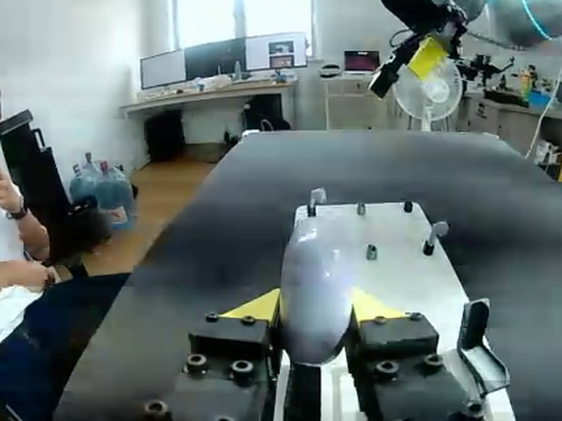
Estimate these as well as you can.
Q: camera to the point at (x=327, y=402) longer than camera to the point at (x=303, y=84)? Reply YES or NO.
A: NO.
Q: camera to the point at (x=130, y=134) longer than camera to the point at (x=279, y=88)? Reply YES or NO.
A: YES.
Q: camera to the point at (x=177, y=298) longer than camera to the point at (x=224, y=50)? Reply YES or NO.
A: NO.
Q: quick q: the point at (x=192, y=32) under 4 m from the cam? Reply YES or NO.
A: YES.
